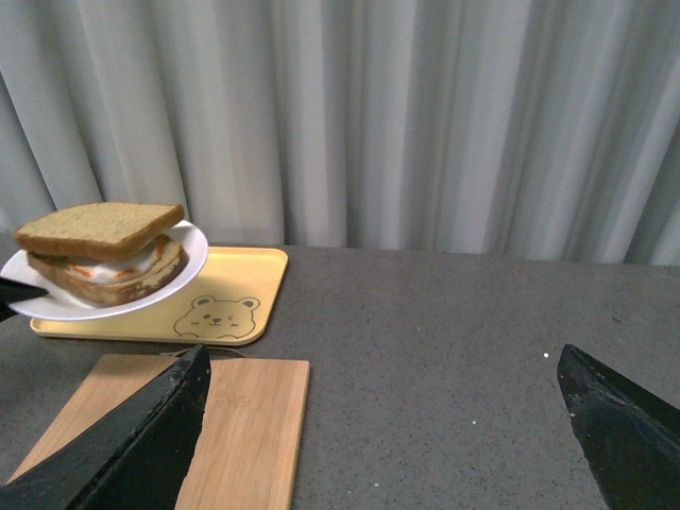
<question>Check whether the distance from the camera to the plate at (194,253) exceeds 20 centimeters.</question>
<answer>Yes.</answer>
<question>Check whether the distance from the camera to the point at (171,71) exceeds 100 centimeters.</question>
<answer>No.</answer>
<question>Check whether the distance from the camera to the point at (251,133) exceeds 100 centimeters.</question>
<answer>No.</answer>
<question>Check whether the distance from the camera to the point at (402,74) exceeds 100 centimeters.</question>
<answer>No.</answer>
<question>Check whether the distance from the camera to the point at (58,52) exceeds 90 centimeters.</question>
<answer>No.</answer>
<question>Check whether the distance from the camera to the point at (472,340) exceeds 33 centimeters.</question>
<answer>Yes.</answer>
